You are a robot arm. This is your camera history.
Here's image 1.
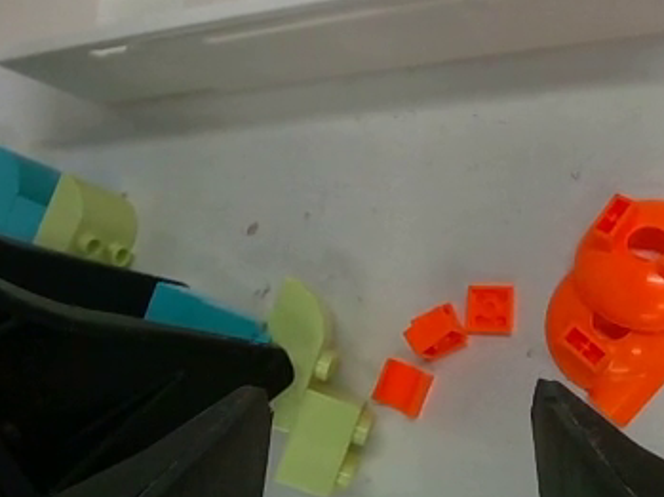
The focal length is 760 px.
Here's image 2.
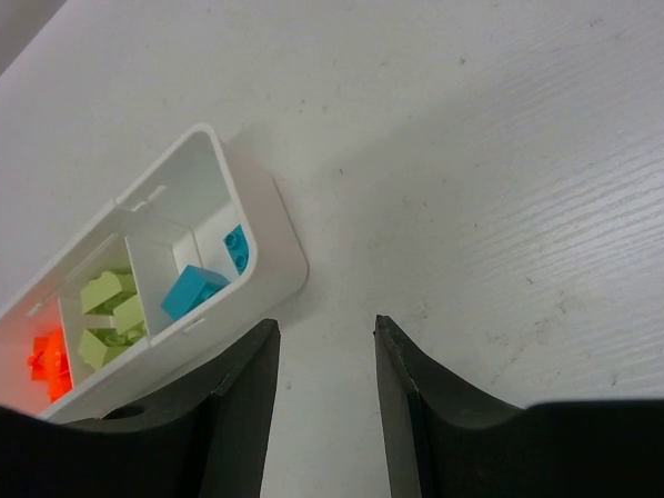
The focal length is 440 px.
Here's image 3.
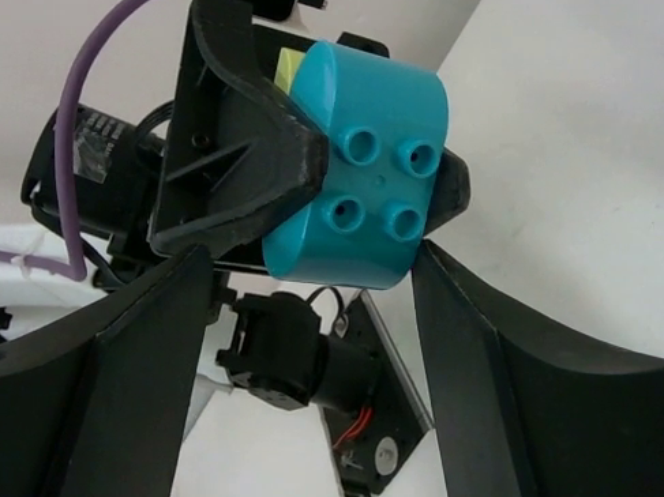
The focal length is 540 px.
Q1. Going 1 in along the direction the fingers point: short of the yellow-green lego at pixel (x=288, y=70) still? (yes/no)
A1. Yes.

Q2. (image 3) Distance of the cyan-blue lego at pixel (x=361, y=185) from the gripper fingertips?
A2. 1.2 in.

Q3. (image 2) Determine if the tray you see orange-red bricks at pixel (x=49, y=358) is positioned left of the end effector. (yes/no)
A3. Yes.

